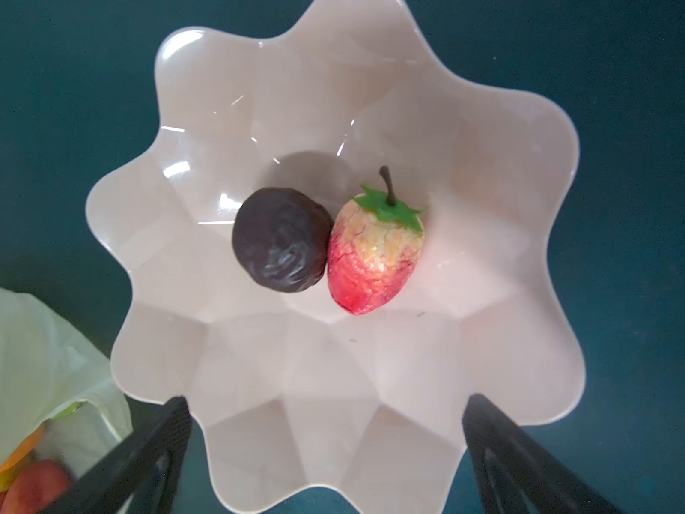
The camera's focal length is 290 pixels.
What do the fingertips have to move, sideways, up/down and forward/back, to reach the strawberry? Looks like 28 mm right, 22 mm up and 65 mm forward.
Along the tool's pointing axis, how far past the tip is the pink dish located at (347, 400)? Still 59 mm.
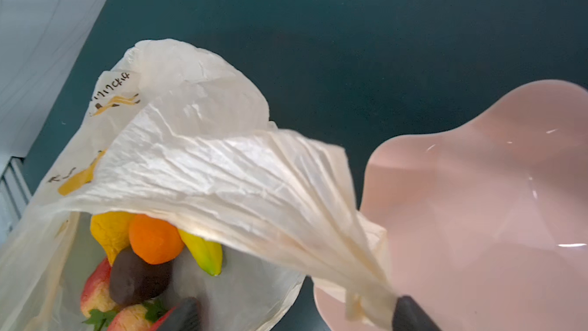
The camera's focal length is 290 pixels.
Along the tool's pointing axis, how far past the tip is the pink dish located at (542, 212)? Still 95 mm.
